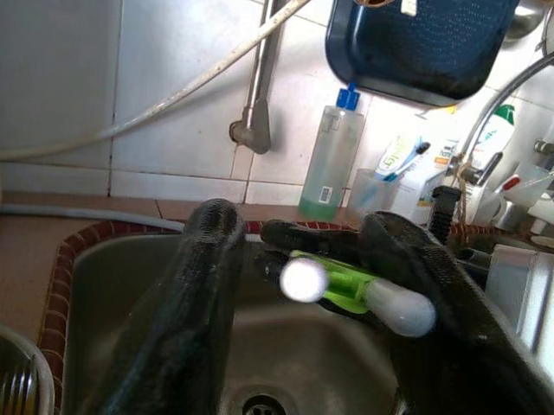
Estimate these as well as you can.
Please estimate how far the spot at pixel (163, 172) lies from the spot at pixel (377, 88).
a: 0.350 m
b: 0.134 m
c: 0.082 m
d: 0.216 m
a
What's the camera depth reading for the spot at pixel (79, 41)?
a: 0.382 m
b: 0.664 m
a
Depth reading at the spot at pixel (377, 88)?
a: 0.335 m
b: 0.205 m
c: 0.547 m
d: 0.894 m
c
The spot at pixel (163, 172) — depth?
a: 0.473 m
b: 0.137 m
c: 0.207 m
d: 0.313 m
a
Which has more distance from the camera: the spot at pixel (383, 79) or the spot at pixel (187, 252)?
a: the spot at pixel (383, 79)
b: the spot at pixel (187, 252)
a
Need depth of the spot at pixel (472, 67) from the camera.
a: 0.139 m
b: 0.271 m
c: 0.527 m
c
